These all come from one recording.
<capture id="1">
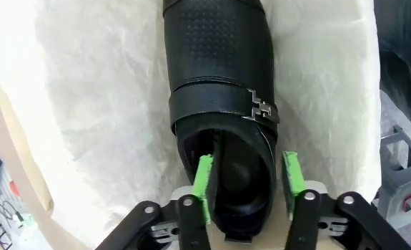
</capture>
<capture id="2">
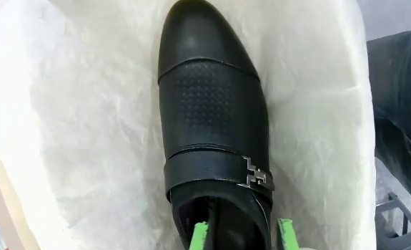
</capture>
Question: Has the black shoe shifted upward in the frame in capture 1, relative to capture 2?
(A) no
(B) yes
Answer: (B)

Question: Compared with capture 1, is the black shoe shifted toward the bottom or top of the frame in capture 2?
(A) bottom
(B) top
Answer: (A)

